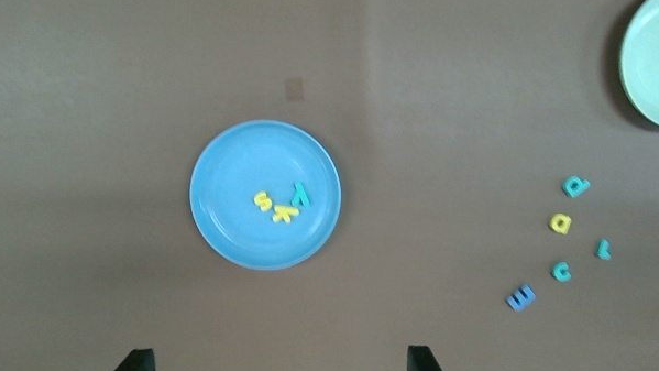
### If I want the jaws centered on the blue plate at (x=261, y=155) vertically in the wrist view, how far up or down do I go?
7.7 cm up

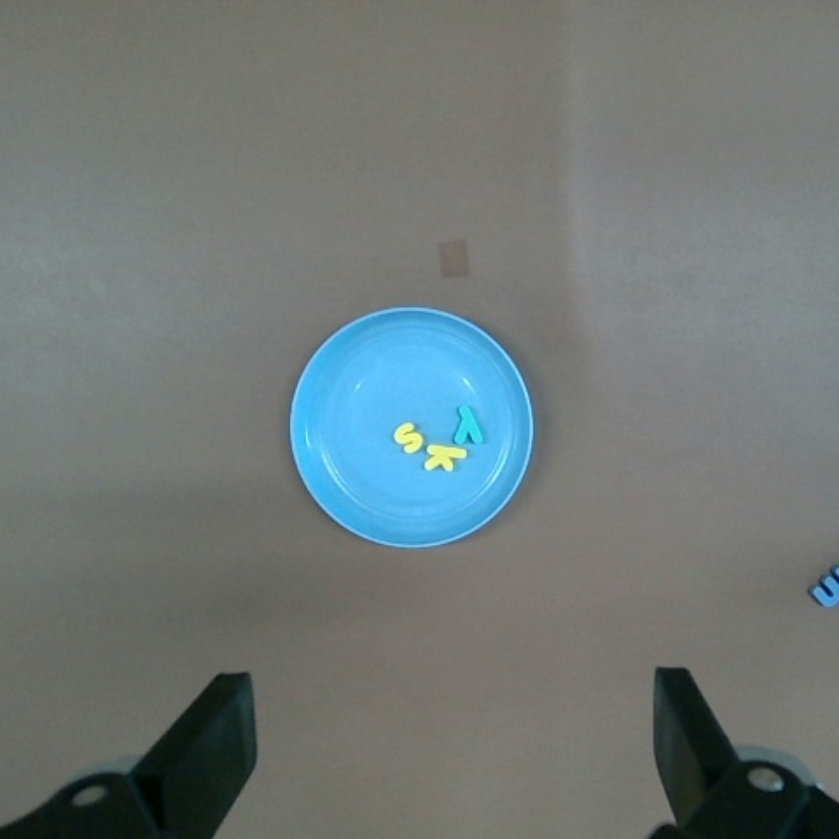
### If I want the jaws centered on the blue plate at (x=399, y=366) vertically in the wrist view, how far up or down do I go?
7.7 cm up

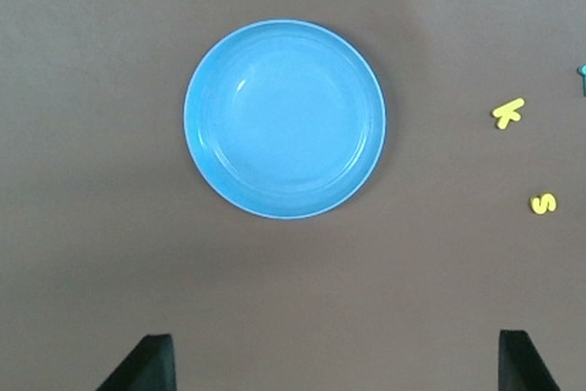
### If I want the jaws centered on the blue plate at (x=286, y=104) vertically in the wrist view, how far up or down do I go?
5.9 cm up

